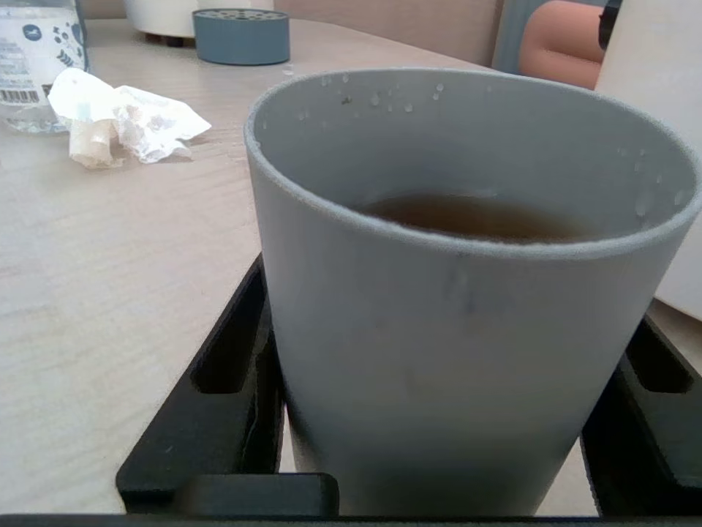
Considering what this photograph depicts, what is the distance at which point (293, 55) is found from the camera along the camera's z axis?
27.57 inches

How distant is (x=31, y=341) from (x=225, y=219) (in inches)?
5.00

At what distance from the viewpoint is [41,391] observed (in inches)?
7.03

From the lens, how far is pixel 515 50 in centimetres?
138.0

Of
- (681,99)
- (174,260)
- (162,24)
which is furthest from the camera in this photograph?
(162,24)

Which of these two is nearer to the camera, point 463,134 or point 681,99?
point 463,134

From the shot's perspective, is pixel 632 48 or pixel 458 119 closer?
pixel 458 119

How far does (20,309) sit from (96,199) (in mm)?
115

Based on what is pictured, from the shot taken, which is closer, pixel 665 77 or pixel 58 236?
pixel 665 77

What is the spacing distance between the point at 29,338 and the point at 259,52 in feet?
1.689

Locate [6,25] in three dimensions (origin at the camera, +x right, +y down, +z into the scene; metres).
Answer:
(-0.236, -0.164, 0.340)

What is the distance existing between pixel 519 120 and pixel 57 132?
0.420m

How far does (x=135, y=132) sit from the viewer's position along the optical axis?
1.140 ft

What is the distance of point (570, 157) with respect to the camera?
0.095m

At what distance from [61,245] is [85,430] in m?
0.138

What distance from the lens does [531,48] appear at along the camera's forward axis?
51.38 inches

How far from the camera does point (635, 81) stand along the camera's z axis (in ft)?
0.679

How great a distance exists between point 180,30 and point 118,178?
16.73 inches

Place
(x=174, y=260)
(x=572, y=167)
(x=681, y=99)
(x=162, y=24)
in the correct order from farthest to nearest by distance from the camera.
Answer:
(x=162, y=24) > (x=174, y=260) > (x=681, y=99) > (x=572, y=167)

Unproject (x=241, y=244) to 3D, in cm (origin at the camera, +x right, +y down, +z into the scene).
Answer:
(-6.2, -1.0, 27.5)

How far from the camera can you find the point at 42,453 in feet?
0.513

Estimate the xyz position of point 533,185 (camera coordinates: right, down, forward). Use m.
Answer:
(0.040, -0.017, 0.103)

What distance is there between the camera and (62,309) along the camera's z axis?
0.220 metres
